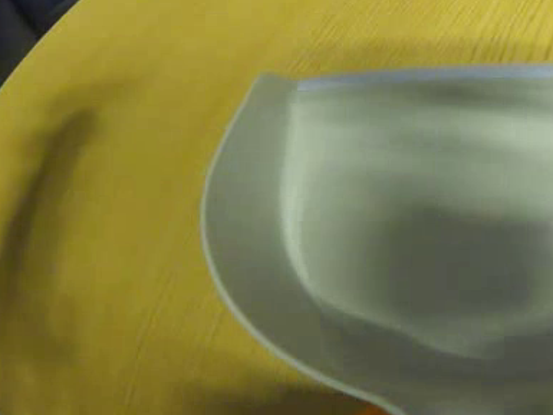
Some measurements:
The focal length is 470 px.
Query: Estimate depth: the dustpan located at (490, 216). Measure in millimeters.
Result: 149mm
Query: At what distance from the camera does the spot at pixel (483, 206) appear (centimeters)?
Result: 15cm
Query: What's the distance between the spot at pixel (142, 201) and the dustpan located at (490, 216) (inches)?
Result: 7in
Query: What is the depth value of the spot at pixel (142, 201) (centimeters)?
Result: 24cm
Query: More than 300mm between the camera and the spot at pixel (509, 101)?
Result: no
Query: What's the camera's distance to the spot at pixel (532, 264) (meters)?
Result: 0.14m
